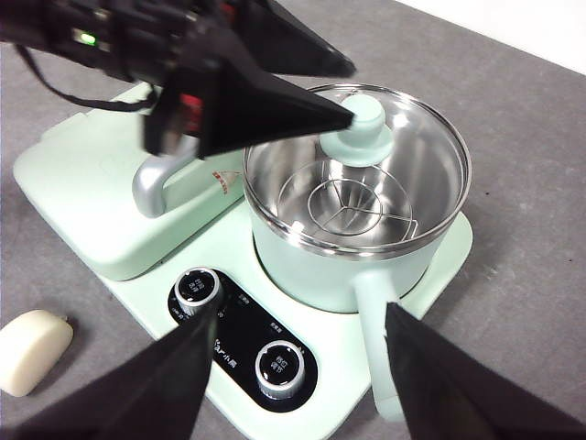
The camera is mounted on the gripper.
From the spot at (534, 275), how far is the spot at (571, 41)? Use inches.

15.2 inches

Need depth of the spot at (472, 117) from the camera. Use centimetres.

53.6 centimetres

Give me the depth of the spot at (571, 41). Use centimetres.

58.1 centimetres

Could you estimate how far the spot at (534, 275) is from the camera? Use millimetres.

400 millimetres

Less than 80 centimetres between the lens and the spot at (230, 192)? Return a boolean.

true

